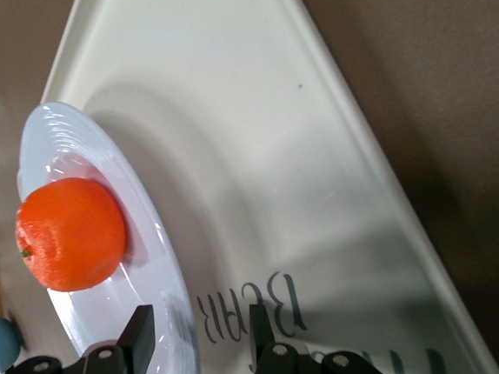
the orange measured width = 65 mm
